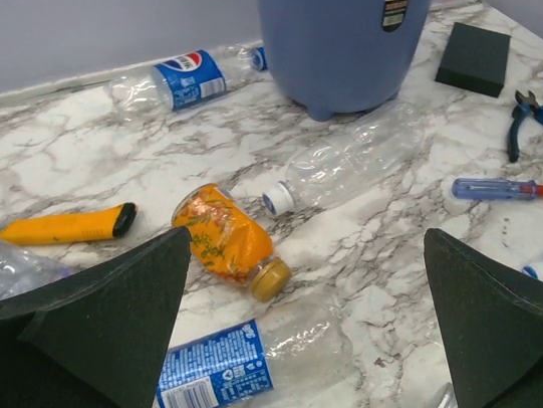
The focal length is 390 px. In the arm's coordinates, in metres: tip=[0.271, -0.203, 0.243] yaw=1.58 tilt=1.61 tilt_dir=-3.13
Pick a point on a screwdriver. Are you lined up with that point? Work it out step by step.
Screwdriver: pixel (469, 188)
Going straight down, the gripper lands at: (295, 398)
Error right in the picture ≈ 0.191 m
Error up in the picture ≈ 0.221 m
Picture right, in the arm's axes = (cos(yaw), sin(yaw)) = (cos(1.58), sin(1.58)) = (-0.009, 1.000)
Picture up, in the arm's axes = (-sin(yaw), cos(yaw)) = (-1.000, -0.009)
Move = error right · picture right + error up · picture up = 0.191 · (-0.009, 1.000) + 0.221 · (-1.000, -0.009) = (-0.223, 0.189) m
Target = tip + move = (0.271, -0.203) + (-0.223, 0.189) = (0.048, -0.014) m
Length of the move = √((-0.223)² + 0.189²) = 0.292 m
Lined up (within 0.02 m)? 0.292 ≥ 0.02, so no
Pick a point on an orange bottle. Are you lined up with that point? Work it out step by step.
Orange bottle: pixel (233, 247)
Going straight down, the gripper lands at: (295, 398)
Error right in the picture ≈ -0.062 m
Error up in the picture ≈ 0.110 m
Picture right, in the arm's axes = (cos(yaw), sin(yaw)) = (cos(1.58), sin(1.58)) = (-0.009, 1.000)
Picture up, in the arm's axes = (-sin(yaw), cos(yaw)) = (-1.000, -0.009)
Move = error right · picture right + error up · picture up = -0.062 · (-0.009, 1.000) + 0.110 · (-1.000, -0.009) = (-0.109, -0.063) m
Target = tip + move = (0.271, -0.203) + (-0.109, -0.063) = (0.162, -0.266) m
Length of the move = √((-0.109)² + (-0.063)²) = 0.126 m
Lined up (within 0.02 m)? 0.126 ≥ 0.02, so no
